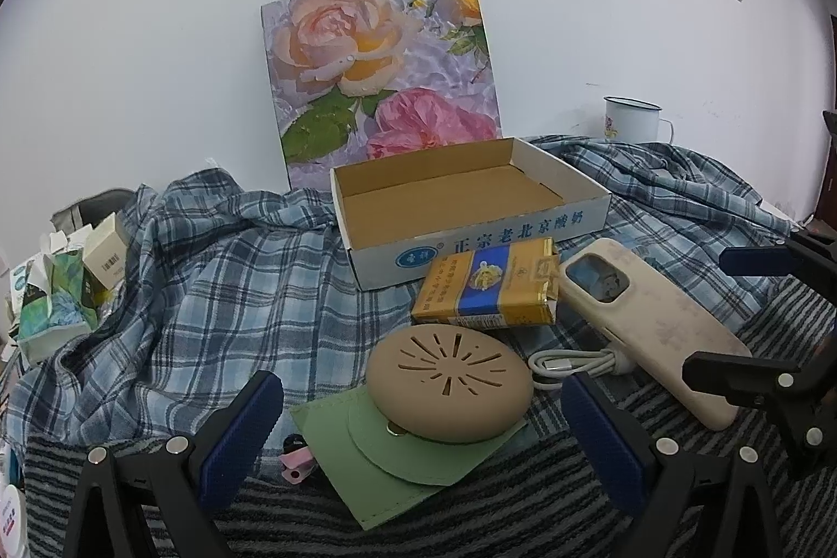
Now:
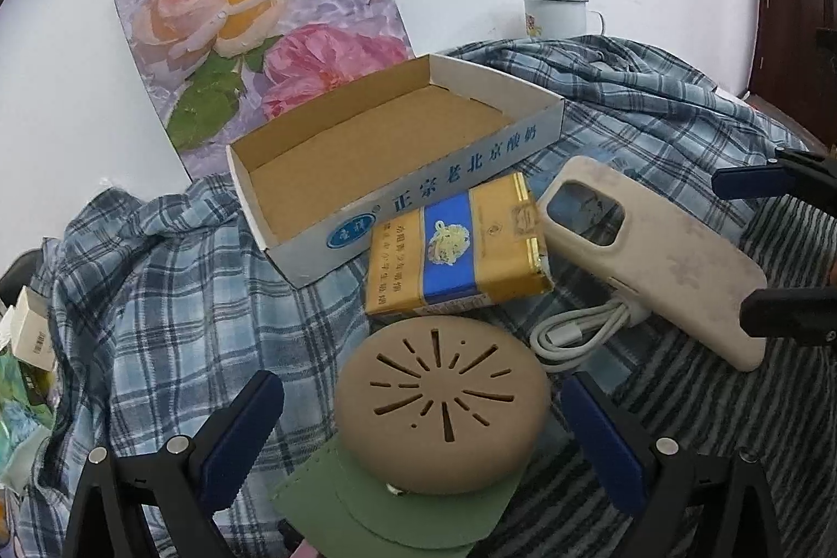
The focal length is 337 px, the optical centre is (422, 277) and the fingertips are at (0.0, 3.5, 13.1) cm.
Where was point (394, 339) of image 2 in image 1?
[427, 332]
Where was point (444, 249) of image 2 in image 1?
[481, 280]
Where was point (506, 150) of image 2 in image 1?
[553, 227]
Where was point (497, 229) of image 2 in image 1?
[522, 272]
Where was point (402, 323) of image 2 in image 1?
[436, 325]
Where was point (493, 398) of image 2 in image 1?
[487, 382]
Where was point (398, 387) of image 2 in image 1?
[420, 359]
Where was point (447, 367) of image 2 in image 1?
[460, 358]
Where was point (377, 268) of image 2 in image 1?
[429, 285]
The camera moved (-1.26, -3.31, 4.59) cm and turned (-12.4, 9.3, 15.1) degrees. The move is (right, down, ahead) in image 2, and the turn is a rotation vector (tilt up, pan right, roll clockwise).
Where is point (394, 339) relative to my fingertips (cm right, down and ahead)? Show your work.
Match in image 1: (427, 332)
Lens distortion: small
With the camera's turn undone = (427, 332) rotated by (12.4, -9.3, -15.1) degrees = (377, 263)
Parallax in y = 263 - 339 = -76 px
Pixels from centre = 263 - 277 = -14 px
Depth = (focal length * move down - pixels from centre * move ahead) / parallax = (337 * (-3.31) - (-14) * 4.59) / (-76) = (-1115.47 - (-64.26)) / (-76) = -1051.21 / (-76) = 13.8 cm
Right of the camera = (x - centre x) * depth / focal length = (394 - 422) * 13.8 / 337 = -1.1 cm
Down from the camera = (y - centre y) * depth / focal length = (339 - 277) * 13.8 / 337 = 2.5 cm
From the fingertips = (right, down, depth) - fingertips = (-1.1, 2.5, 13.8) - (0.0, 3.5, 13.1) = (-1.1, -1.0, 0.7) cm
Between the fingers? maybe
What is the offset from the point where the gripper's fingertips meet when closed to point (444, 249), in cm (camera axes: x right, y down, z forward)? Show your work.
Match in image 1: (481, 280)
Lens distortion: small
With the camera's turn undone = (481, 280) rotated by (12.4, -9.3, -15.1) degrees = (416, 199)
Parallax in y = 199 - 249 = -50 px
Pixels from centre = 199 - 277 = -78 px
Depth = (focal length * move down - pixels from centre * move ahead) / parallax = (337 * (-3.31) - (-78) * 4.59) / (-50) = (-1115.47 - (-358.02)) / (-50) = -757.45 / (-50) = 15.1 cm
Right of the camera = (x - centre x) * depth / focal length = (444 - 422) * 15.1 / 337 = 1.0 cm
Down from the camera = (y - centre y) * depth / focal length = (249 - 277) * 15.1 / 337 = -1.3 cm
From the fingertips = (right, down, depth) - fingertips = (1.0, -1.3, 15.1) - (0.0, 3.5, 13.1) = (1.0, -4.8, 2.0) cm
Between the fingers? no
